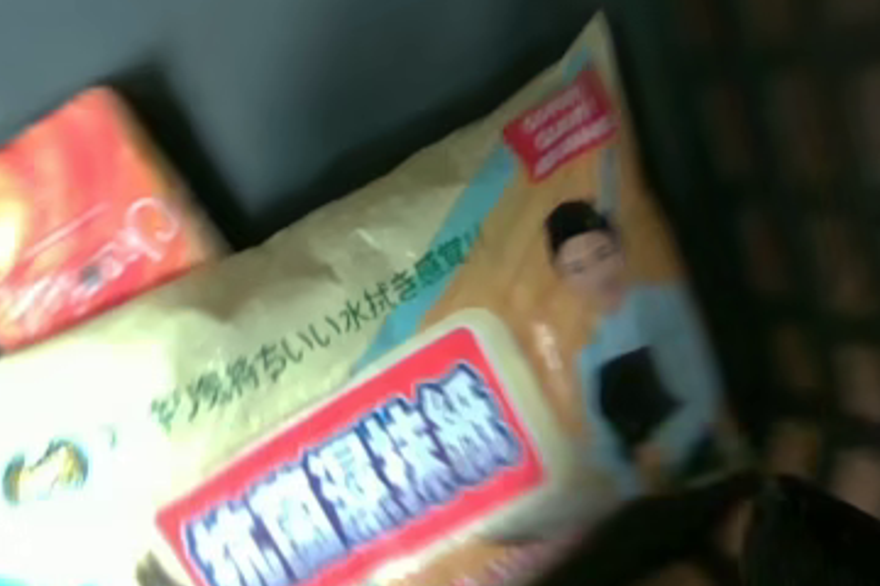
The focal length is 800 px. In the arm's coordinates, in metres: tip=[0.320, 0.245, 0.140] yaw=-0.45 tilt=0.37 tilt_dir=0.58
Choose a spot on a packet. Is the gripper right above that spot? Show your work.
Packet: at (284, 465)
Where the gripper would land: (275, 339)
Error right in the picture: about 0.002 m
Error up in the picture: about -0.029 m
Picture right, in the arm's axes = (cos(yaw), sin(yaw)) = (cos(-0.45), sin(-0.45)) = (0.900, -0.435)
Picture up, in the arm's axes = (-sin(yaw), cos(yaw)) = (0.435, 0.900)
Move = error right * picture right + error up * picture up = 0.002 * (0.900, -0.435) + (-0.029) * (0.435, 0.900) = (-0.011, -0.027) m
New position = tip + move = (0.320, 0.245) + (-0.011, -0.027) = (0.309, 0.218) m
Length of the move = sqrt((-0.011)^2 + (-0.027)^2) = 0.029 m
Lined up (within 0.02 m)? 0.029 >= 0.02, so no
